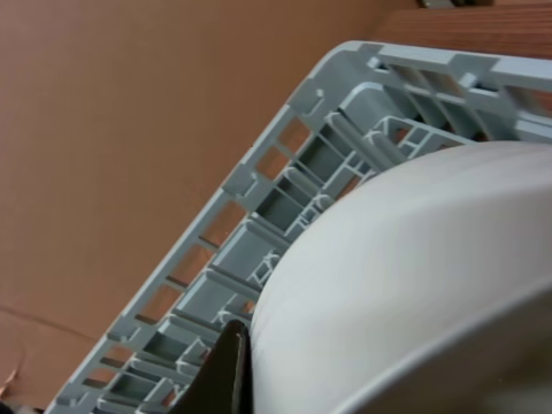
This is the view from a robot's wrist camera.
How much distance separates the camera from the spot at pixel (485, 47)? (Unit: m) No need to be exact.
0.35 m
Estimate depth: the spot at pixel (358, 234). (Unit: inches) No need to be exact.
3 in
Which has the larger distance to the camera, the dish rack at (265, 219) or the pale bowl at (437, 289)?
the dish rack
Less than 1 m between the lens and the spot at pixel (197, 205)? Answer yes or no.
yes
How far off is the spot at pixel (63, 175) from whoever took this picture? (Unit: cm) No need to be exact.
43 cm
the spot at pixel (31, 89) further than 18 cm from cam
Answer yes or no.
yes
